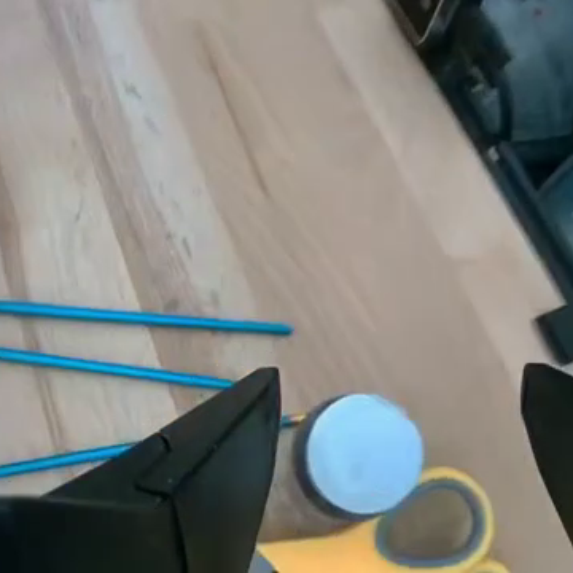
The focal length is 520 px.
| TCP aim correction toward the yellow scissors @ (350,551) | 1.0 cm left and 10.1 cm down |
| remaining stroke from the fingertips to the yellow scissors @ (350,551) | 5.0 cm |
